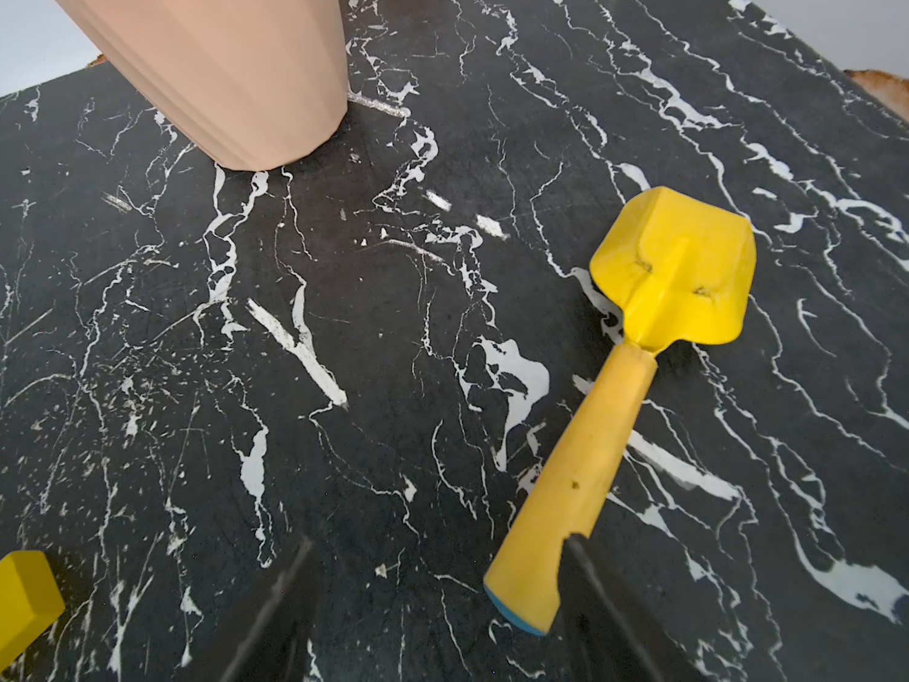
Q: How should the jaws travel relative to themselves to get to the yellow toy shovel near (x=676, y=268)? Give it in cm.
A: right: 10 / up: 3 / forward: 10
